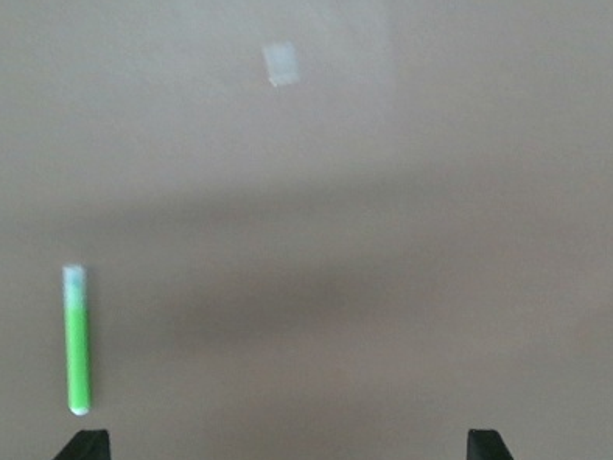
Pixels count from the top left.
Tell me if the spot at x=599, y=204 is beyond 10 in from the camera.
Yep.
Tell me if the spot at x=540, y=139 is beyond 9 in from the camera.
Yep.
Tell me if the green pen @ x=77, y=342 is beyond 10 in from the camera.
Yep.
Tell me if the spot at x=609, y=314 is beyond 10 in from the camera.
Yep.
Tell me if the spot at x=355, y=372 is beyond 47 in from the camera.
Nope.
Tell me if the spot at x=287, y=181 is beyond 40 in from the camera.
Nope.
